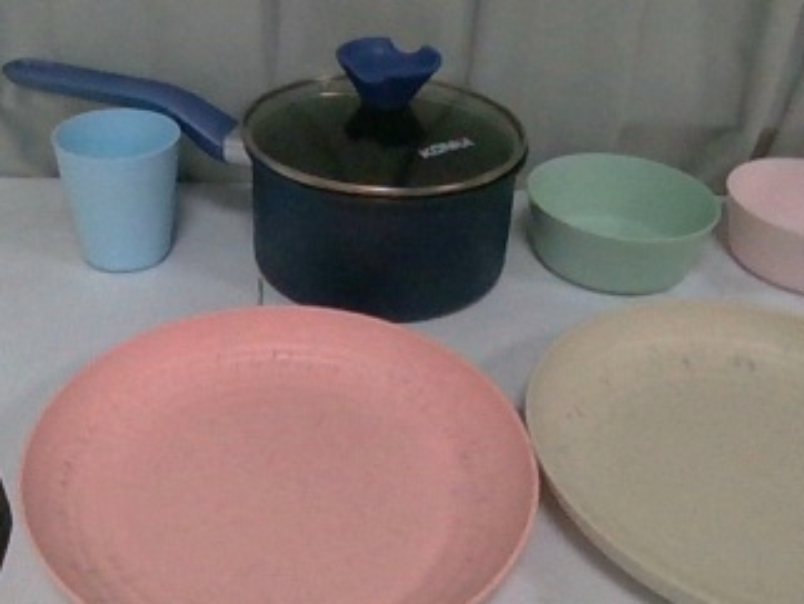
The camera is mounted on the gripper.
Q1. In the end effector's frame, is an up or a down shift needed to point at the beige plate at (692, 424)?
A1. down

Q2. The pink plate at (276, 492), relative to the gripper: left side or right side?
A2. left

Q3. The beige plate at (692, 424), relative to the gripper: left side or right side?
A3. right

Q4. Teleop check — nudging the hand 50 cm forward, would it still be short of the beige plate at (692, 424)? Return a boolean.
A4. false

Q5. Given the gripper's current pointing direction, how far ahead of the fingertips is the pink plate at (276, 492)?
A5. 0.270 m

